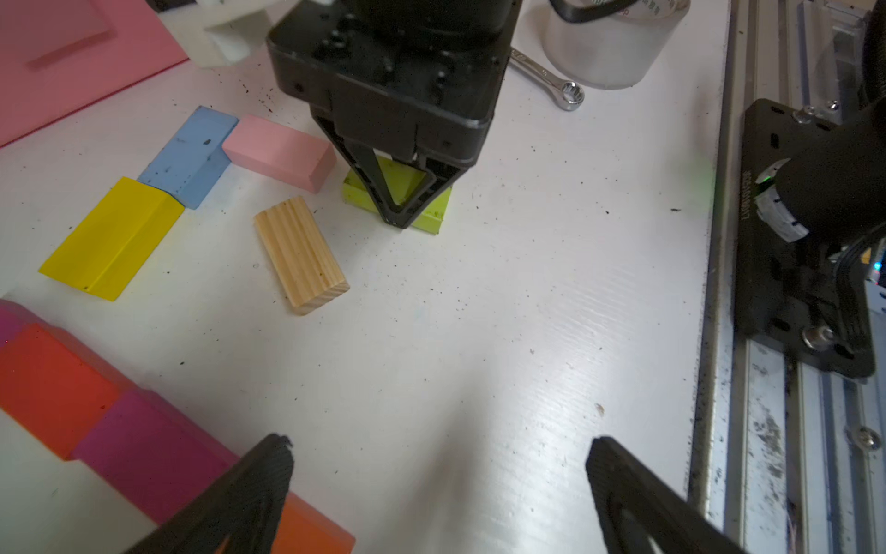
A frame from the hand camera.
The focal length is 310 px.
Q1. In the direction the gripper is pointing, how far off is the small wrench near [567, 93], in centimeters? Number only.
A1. 21.1

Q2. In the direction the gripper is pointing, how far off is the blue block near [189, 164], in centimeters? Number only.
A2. 12.7

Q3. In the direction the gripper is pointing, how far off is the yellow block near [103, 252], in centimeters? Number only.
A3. 8.4

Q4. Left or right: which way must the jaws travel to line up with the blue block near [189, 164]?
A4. left

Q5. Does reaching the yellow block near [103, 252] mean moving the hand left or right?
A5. left

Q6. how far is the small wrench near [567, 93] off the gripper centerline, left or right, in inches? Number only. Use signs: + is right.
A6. 3.9

